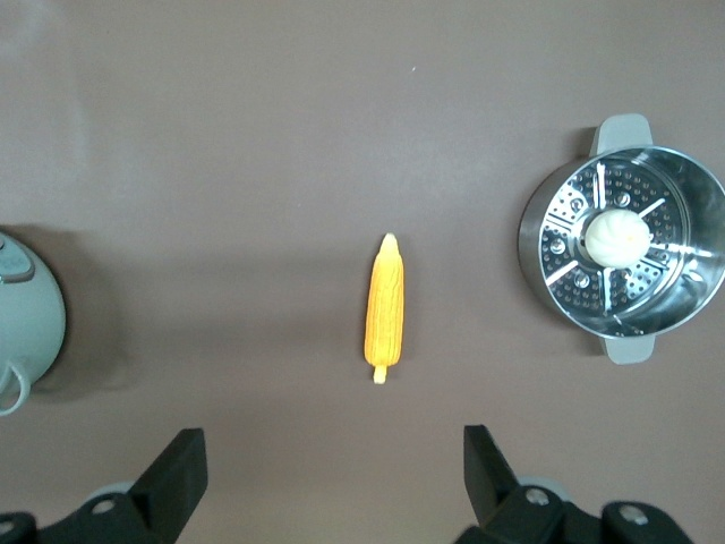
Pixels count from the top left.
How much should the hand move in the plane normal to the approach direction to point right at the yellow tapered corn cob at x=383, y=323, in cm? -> right: 3.9 / down: 5.7
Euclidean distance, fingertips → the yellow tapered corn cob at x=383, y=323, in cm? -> 43.0
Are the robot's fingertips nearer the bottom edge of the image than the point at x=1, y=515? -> no
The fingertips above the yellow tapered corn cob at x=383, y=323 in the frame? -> no
